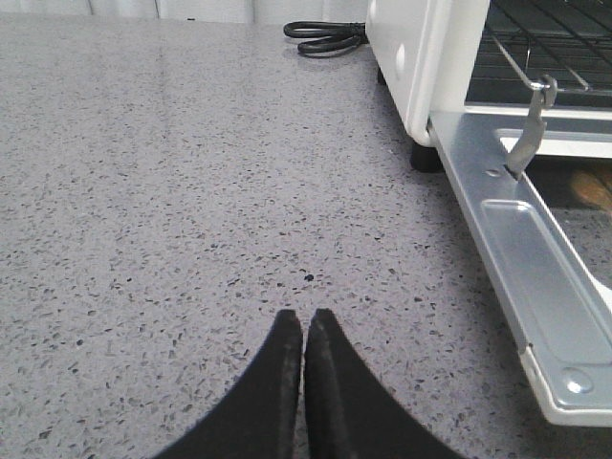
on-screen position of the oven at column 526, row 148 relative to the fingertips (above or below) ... above
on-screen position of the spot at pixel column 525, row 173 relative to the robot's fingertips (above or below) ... above
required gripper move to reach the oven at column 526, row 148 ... 3.7 inches to the right, 1.0 inches up and 3.8 inches forward
